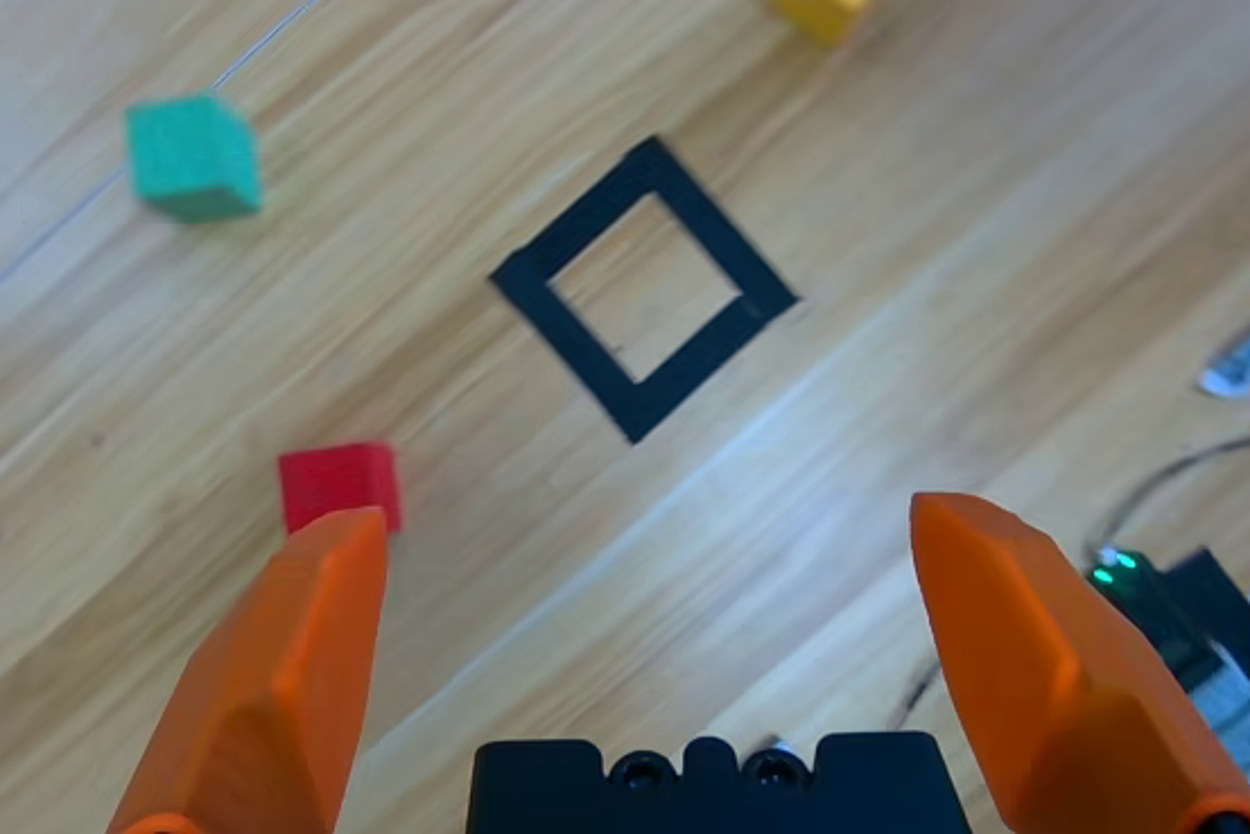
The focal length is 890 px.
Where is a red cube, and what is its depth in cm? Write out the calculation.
Position in the image: (337, 478)
Opposite edges: (283, 499), (397, 485)
Size in pixels = √((397 − 283)² + (499 − 485)²) = 115 px
Real size ≈ 4.8 cm
Distance from the camera = focal length × real size / size in pixels = 890 × 4.8 / 115 = 37.1 cm
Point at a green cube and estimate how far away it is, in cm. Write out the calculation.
Position in the image: (193, 148)
Opposite edges: (187, 99), (202, 220)
Size in pixels = √((202 − 187)² + (220 − 99)²) = 122 px
Real size ≈ 5.1 cm
Distance from the camera = focal length × real size / size in pixels = 890 × 5.1 / 122 = 37.2 cm
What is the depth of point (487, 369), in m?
0.404
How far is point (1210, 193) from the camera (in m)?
0.392
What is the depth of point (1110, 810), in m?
0.092
